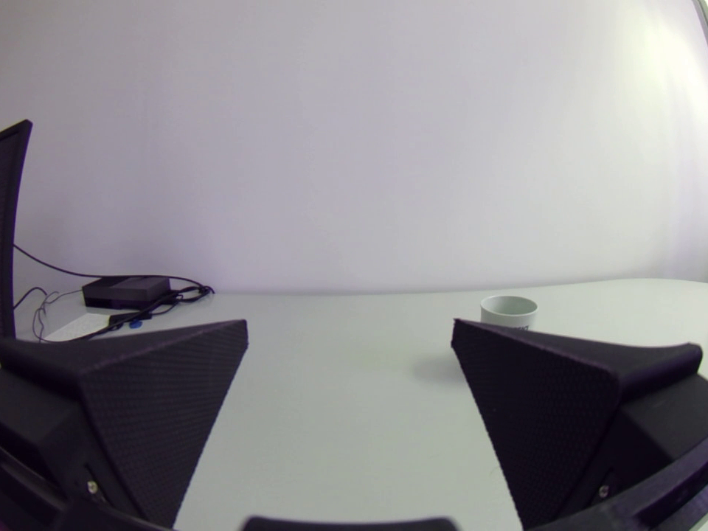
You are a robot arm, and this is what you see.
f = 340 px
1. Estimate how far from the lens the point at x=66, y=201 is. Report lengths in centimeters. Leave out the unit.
80.0
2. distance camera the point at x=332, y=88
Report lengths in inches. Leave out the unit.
27.9
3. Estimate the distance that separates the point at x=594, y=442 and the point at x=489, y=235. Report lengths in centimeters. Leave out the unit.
80.3
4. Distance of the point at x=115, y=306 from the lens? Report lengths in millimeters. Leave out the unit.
683
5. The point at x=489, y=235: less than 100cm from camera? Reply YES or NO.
YES
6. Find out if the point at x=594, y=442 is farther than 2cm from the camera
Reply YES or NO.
YES
